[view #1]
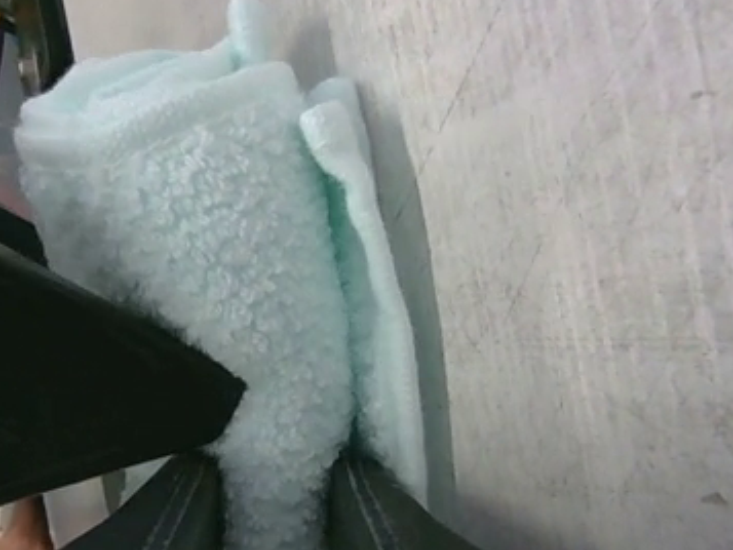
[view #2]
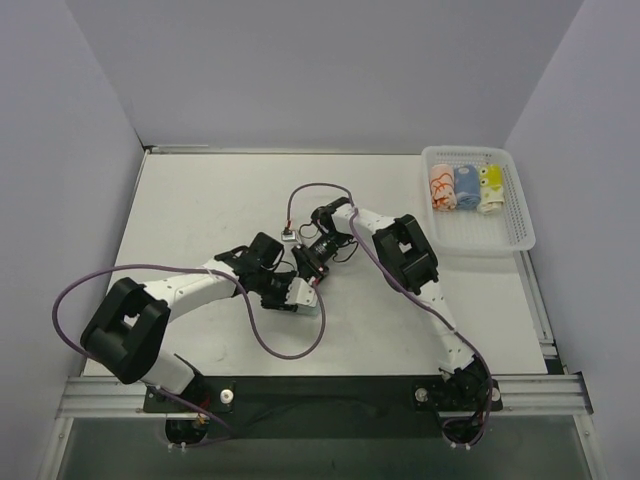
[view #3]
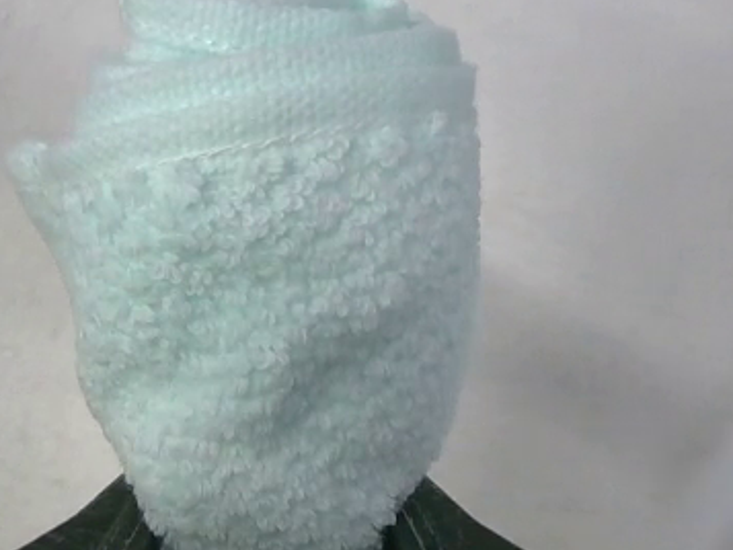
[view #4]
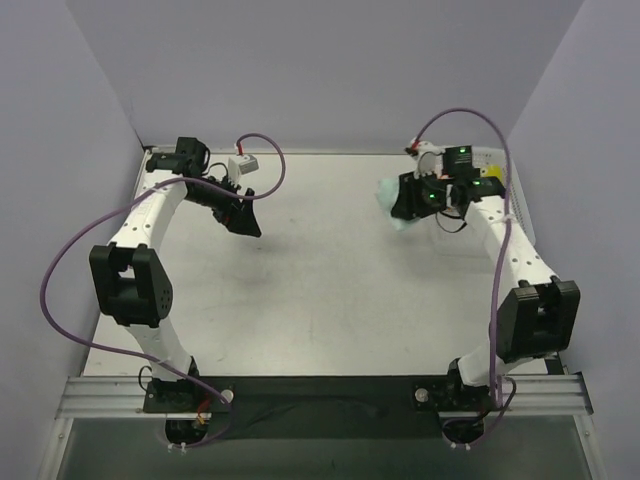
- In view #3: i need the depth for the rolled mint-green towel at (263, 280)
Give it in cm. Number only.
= 9
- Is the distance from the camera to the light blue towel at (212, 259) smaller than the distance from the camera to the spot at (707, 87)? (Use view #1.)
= no
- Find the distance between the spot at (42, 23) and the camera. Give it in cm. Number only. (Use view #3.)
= 36
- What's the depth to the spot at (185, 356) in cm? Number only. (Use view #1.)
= 13
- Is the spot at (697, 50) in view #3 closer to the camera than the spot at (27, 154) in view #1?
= no
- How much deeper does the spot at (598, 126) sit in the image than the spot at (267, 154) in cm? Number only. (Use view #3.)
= 23
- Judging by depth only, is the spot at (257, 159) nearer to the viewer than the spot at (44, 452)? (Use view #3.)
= yes
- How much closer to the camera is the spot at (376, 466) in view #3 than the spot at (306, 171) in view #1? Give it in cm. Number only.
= 3
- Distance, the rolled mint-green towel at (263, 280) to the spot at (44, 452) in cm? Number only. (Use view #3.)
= 30
